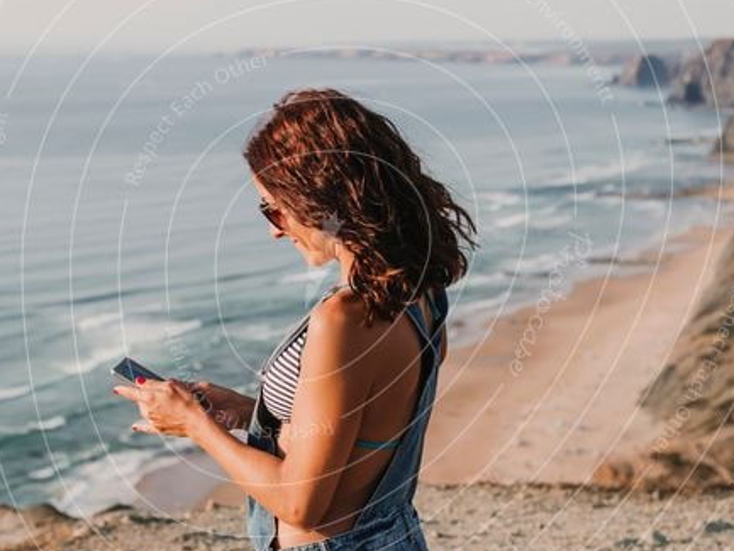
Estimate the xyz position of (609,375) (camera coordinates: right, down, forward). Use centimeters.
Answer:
(264, 109, 1524)

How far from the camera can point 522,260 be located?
21.5m

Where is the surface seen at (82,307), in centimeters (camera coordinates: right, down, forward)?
(-394, 45, 1913)

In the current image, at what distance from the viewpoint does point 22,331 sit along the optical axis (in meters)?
17.9

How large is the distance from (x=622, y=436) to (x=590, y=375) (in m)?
3.45

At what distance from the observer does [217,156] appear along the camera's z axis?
1096 inches

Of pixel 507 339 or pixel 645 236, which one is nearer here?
pixel 507 339

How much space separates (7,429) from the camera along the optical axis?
15390 mm

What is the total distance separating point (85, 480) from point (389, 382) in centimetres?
1092

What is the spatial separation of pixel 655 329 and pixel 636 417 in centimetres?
474

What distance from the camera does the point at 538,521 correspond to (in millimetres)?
7998

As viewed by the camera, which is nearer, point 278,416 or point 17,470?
point 278,416

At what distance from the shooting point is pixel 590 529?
7.89 m

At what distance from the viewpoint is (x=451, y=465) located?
12.3 metres

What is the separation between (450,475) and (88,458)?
4144 millimetres

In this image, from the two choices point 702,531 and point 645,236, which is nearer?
point 702,531

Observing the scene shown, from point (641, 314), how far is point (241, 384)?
235 inches

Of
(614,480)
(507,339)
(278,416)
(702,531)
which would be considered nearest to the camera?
(278,416)

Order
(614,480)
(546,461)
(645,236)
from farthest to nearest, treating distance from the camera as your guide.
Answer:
(645,236)
(546,461)
(614,480)

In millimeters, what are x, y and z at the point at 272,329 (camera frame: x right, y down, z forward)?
(-1048, 599, 15308)

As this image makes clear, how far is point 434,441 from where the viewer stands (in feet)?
43.3

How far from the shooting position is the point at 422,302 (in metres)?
3.07

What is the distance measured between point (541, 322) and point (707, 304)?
493cm
